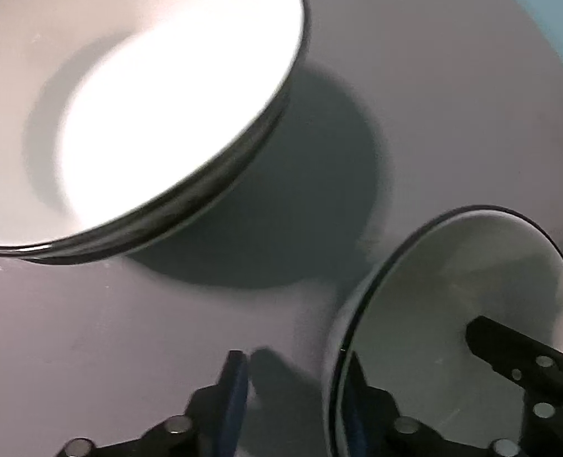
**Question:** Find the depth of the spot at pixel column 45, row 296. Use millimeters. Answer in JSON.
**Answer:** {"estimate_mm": 119}

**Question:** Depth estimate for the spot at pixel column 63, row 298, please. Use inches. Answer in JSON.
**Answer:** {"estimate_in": 4.8}

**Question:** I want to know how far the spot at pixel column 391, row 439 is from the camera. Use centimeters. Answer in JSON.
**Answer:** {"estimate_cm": 6.3}

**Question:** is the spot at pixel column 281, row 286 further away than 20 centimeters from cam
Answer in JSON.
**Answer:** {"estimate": false}

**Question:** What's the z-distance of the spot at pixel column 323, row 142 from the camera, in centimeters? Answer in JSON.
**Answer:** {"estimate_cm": 14.9}

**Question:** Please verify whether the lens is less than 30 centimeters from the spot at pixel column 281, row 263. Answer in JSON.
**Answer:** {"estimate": true}

